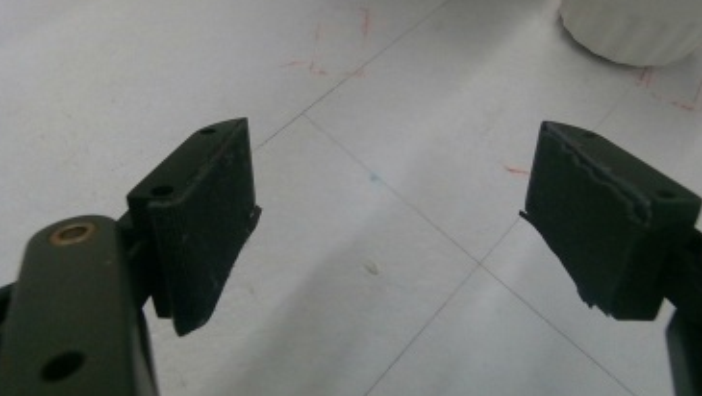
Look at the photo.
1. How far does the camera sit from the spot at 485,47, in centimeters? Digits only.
18.9
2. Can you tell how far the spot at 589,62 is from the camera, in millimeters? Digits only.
183
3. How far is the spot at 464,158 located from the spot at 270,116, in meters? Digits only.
0.082
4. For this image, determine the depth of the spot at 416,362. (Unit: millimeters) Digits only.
132
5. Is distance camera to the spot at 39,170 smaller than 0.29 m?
Yes
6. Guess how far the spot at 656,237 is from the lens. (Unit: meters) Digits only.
0.072
